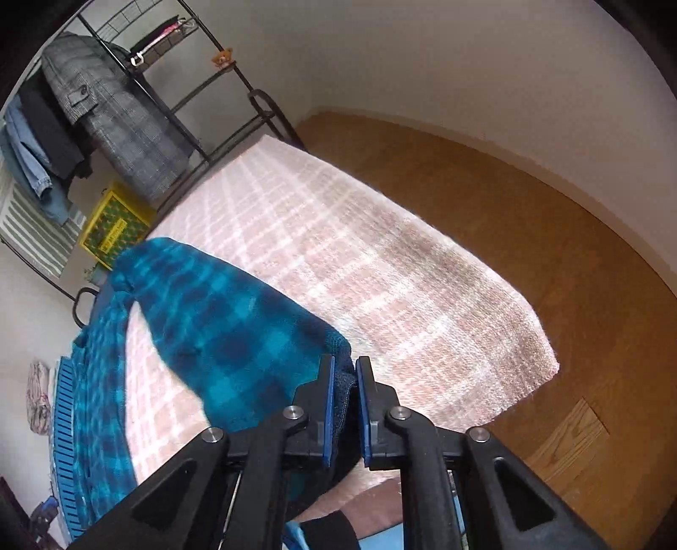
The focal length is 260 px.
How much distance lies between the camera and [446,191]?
664mm

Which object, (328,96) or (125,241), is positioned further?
(328,96)

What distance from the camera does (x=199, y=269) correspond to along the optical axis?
27.0 centimetres

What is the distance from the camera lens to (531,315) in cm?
11.9

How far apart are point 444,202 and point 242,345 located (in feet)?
2.14

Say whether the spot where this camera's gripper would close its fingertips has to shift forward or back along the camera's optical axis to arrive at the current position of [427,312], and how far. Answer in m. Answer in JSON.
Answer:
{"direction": "forward", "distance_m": 0.023}

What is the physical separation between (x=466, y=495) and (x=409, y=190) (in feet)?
2.57

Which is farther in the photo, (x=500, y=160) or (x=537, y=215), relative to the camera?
(x=500, y=160)

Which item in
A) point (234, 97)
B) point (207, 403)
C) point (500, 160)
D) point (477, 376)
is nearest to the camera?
point (477, 376)

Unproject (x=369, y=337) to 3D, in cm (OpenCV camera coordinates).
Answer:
(1.7, 2.7, 15.7)

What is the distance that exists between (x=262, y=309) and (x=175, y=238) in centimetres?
34.6

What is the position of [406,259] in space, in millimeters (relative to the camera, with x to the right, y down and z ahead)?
(45, -24, 178)

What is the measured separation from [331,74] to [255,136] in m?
0.51

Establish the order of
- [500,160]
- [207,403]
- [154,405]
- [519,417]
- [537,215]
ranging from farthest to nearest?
[500,160]
[537,215]
[519,417]
[154,405]
[207,403]

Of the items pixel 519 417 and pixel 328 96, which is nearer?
pixel 519 417

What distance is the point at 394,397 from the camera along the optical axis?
88 mm

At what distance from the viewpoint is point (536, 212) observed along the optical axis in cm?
51.4

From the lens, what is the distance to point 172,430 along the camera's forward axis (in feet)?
0.60

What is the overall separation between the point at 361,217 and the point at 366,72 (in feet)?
3.41

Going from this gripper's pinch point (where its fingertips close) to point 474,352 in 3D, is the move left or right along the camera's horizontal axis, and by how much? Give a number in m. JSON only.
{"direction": "right", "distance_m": 0.072}

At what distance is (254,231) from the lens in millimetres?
282

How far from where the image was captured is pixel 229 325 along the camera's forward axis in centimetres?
19.9

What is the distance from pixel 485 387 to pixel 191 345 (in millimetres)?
234

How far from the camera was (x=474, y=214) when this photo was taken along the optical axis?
23.30 inches

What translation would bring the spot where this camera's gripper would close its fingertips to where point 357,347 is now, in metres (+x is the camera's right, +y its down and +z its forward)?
(0.009, -0.003, 0.031)

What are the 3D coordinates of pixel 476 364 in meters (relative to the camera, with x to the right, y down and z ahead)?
(0.073, 0.038, 0.125)

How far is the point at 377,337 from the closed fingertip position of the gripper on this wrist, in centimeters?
3.4
